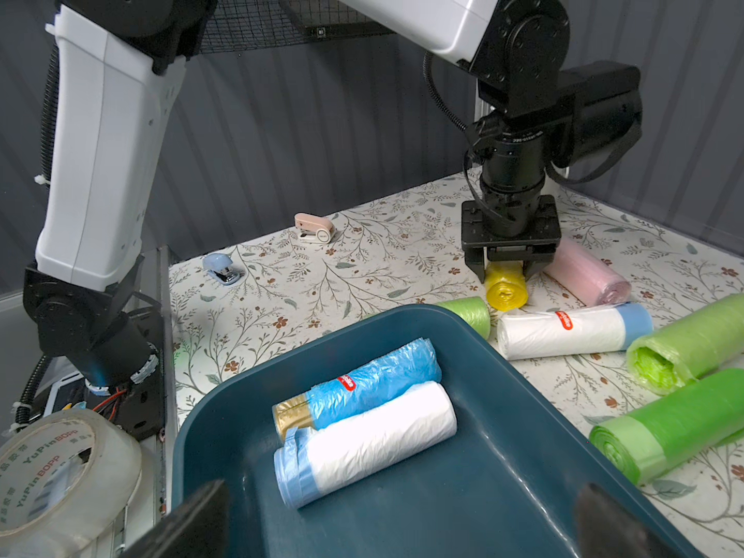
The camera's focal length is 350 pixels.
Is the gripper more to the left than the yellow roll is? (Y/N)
Y

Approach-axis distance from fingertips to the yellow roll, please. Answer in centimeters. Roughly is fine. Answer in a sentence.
The gripper's remaining advance to be level with the yellow roll is 32cm.

